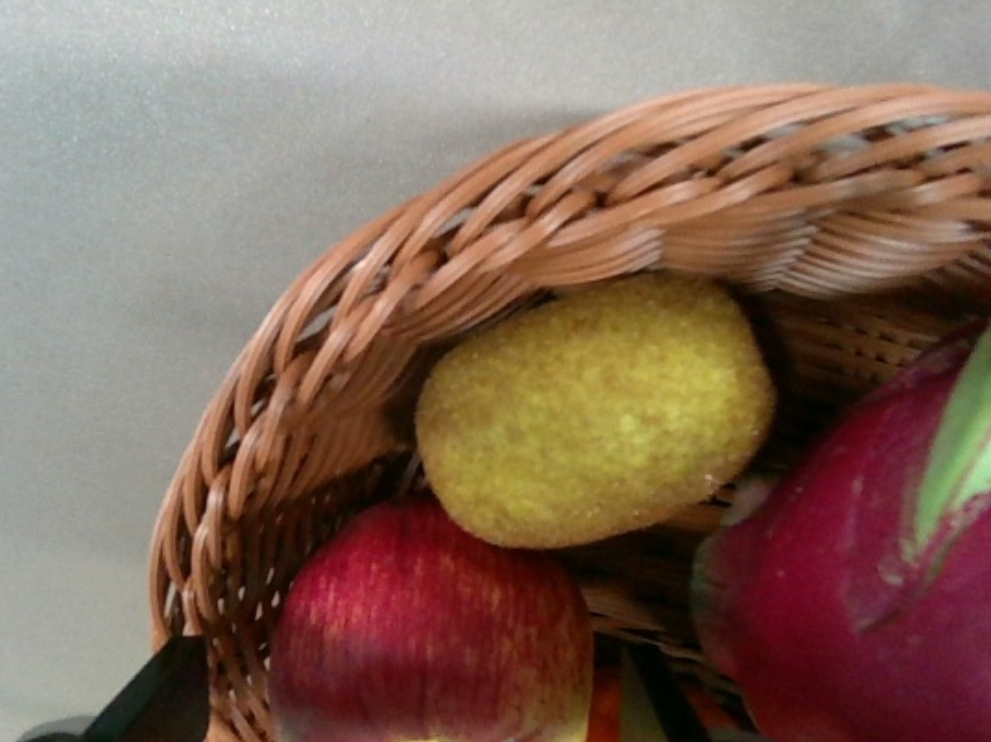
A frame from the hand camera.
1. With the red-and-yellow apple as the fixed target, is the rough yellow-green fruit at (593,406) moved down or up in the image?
down
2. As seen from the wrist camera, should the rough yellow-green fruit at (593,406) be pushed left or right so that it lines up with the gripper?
left
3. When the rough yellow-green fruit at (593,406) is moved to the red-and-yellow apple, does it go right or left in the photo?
left
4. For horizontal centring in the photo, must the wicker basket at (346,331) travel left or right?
right
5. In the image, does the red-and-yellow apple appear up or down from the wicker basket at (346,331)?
down
